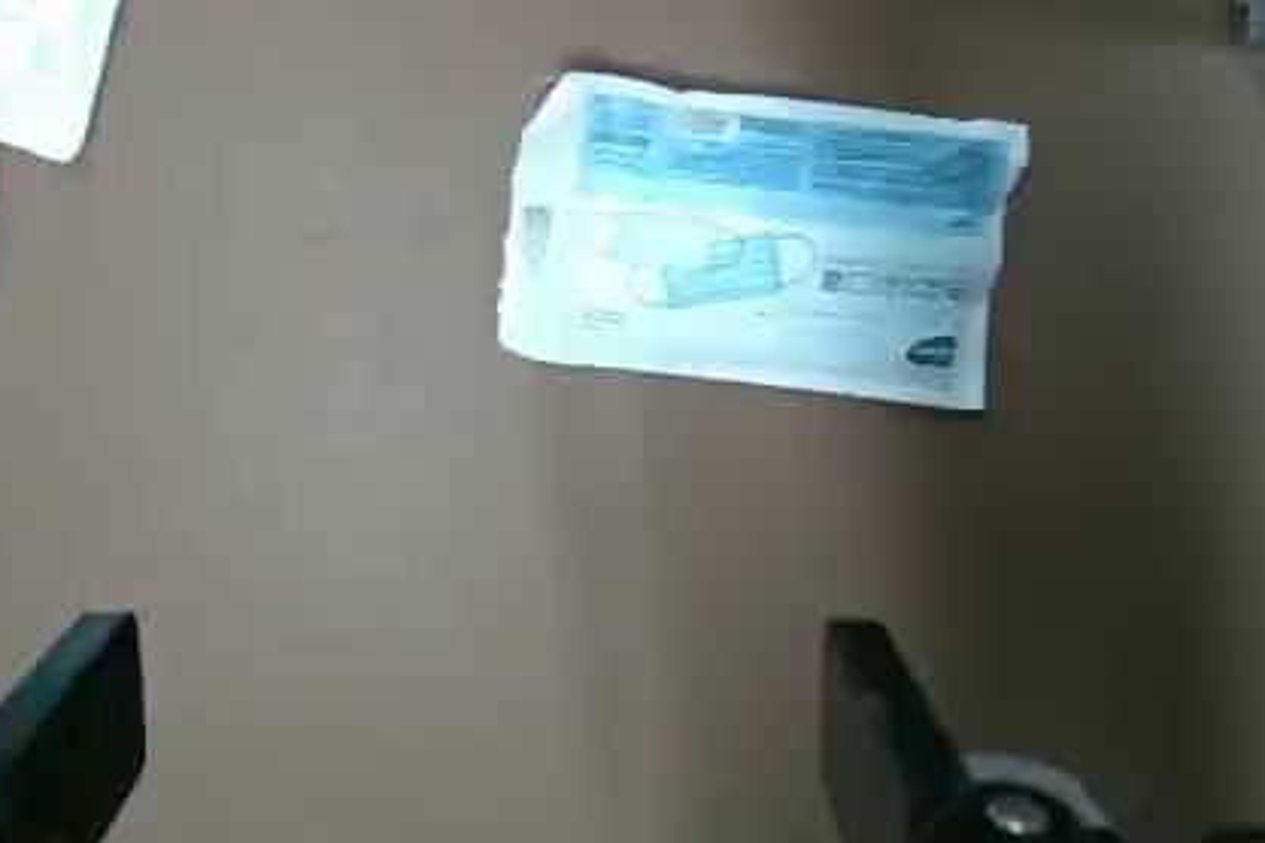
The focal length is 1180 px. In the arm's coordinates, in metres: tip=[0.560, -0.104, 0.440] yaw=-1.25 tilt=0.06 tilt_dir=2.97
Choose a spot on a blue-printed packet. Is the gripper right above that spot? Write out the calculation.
Blue-printed packet: pixel (723, 238)
Going straight down, the gripper lands at: (575, 201)
Offset right in the image ~ 0.071 m
Offset up in the image ~ -0.017 m
Image right, in the arm's axes = (cos(yaw), sin(yaw)) = (cos(-1.25), sin(-1.25)) = (0.315, -0.949)
Image up, in the arm's axes = (-sin(yaw), cos(yaw)) = (0.949, 0.315)
Move = offset right * image right + offset up * image up = 0.071 * (0.315, -0.949) + (-0.017) * (0.949, 0.315) = (0.006, -0.073) m
Target = tip + move = (0.560, -0.104) + (0.006, -0.073) = (0.566, -0.177) m
Length of the move = sqrt(0.006**2 + (-0.073)**2) = 0.073 m
Lined up (within 0.02 m)? 0.073 >= 0.02, so no
